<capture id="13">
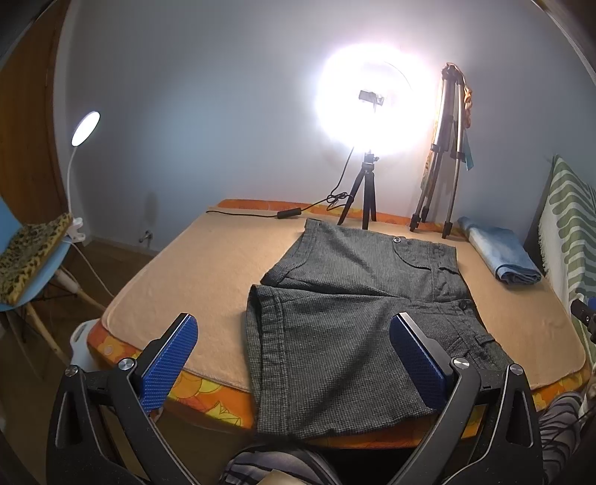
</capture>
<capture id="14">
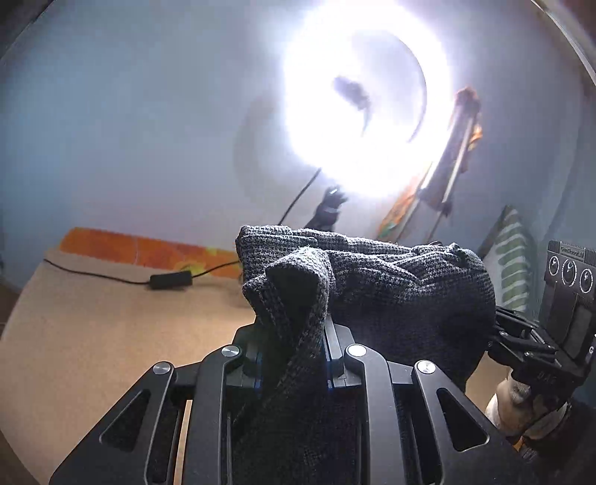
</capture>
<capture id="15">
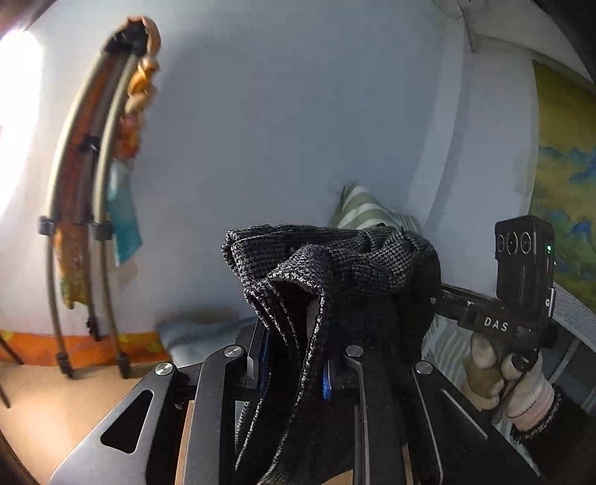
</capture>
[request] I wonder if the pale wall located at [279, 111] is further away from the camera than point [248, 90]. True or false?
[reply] true
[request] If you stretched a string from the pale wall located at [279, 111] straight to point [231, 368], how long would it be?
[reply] The distance is about 43.5 centimeters.
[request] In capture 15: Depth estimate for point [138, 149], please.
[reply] That's 20.1 centimeters.
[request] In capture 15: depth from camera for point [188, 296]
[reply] Looks like 41.9 centimeters.
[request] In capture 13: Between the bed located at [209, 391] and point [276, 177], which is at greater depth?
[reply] Point [276, 177], it's more distant.
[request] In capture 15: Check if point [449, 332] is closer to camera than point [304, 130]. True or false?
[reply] false
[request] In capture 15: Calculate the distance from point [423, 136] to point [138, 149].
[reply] Close to 106.6 centimeters.
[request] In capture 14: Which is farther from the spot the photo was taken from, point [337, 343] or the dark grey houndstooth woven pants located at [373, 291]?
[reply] The dark grey houndstooth woven pants located at [373, 291], by depth.
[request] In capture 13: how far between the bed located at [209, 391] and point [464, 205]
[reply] Looks like 83.7 centimeters.
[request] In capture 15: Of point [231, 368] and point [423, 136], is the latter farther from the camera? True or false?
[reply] true
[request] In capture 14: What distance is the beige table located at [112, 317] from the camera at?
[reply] Roughly 22.9 centimeters.
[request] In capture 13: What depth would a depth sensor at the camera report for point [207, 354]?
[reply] 26.8 centimeters, roughly.
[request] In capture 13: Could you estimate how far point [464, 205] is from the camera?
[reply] Roughly 60.0 centimeters from the viewpoint.
